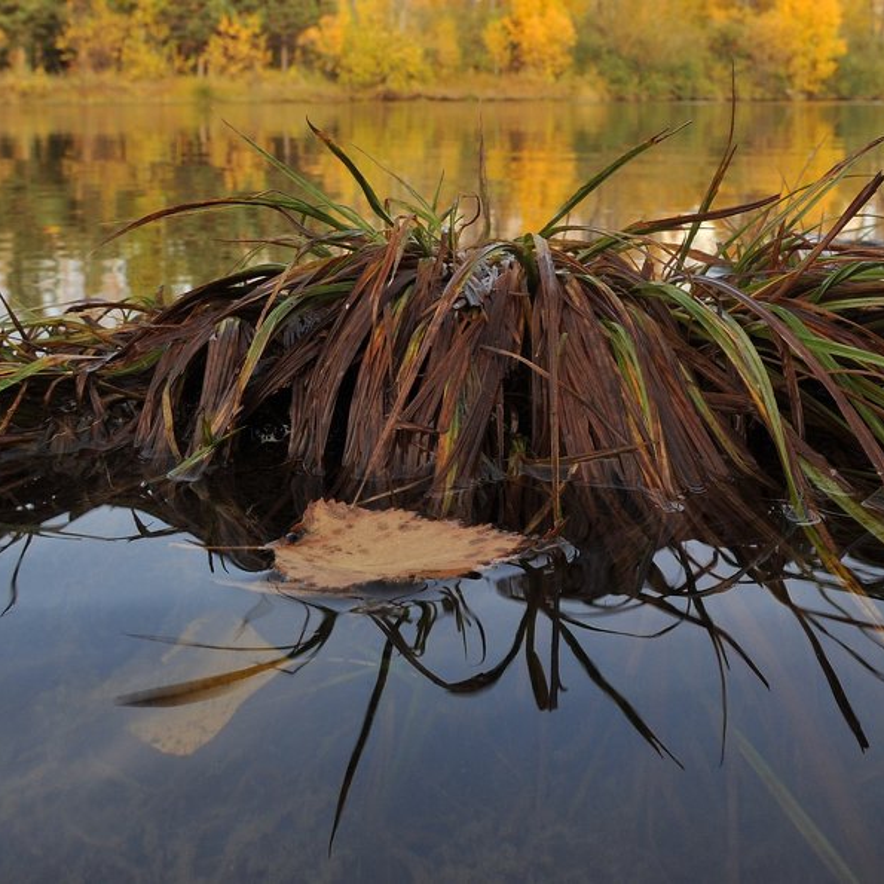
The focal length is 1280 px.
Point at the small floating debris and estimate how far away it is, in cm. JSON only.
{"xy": [385, 547], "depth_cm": 29.4}
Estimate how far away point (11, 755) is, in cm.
22.2
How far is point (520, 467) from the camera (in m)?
0.356
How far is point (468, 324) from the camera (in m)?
0.362
